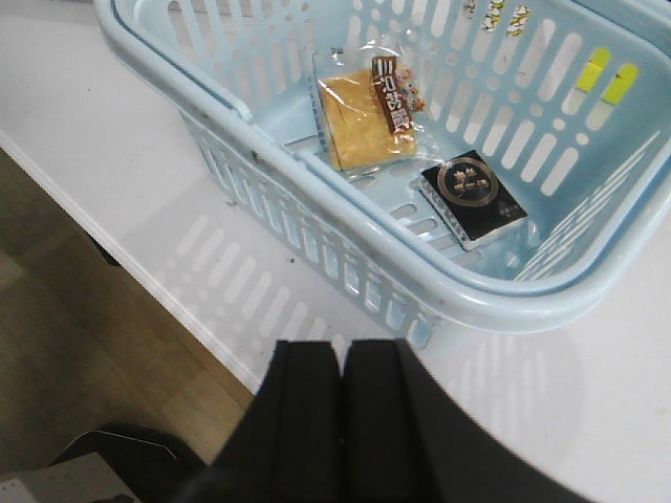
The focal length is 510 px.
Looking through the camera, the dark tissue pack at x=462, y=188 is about 41.4 centimetres away.
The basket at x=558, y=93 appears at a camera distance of 35.6 centimetres.
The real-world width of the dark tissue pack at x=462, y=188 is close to 7.4 centimetres.
